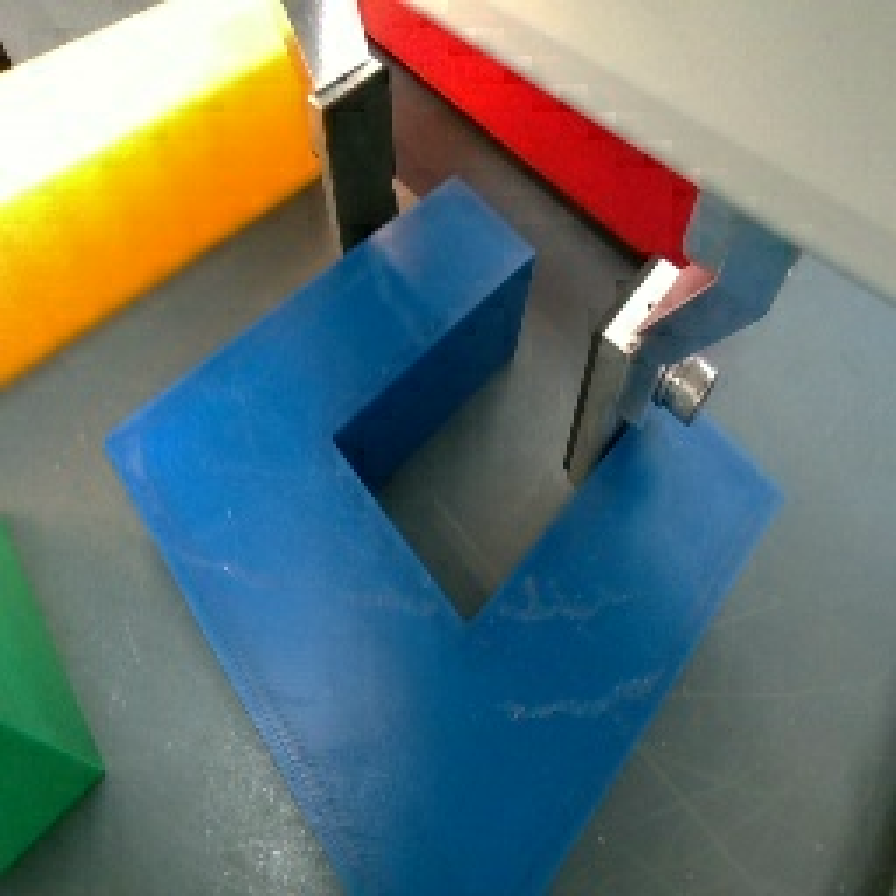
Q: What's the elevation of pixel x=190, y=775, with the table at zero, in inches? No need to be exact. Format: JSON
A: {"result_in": 0}
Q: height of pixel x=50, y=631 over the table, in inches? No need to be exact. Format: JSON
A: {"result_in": 0}
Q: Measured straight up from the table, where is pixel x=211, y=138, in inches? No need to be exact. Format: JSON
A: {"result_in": 1}
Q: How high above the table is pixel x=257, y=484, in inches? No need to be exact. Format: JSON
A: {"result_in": 1}
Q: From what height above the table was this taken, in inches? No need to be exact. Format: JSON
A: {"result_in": 5}
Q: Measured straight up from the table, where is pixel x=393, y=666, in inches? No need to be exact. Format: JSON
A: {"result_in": 1}
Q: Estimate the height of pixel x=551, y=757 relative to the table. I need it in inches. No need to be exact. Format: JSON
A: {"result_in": 1}
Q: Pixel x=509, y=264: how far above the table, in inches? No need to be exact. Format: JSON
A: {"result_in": 1}
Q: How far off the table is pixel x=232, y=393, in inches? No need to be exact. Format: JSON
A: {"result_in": 1}
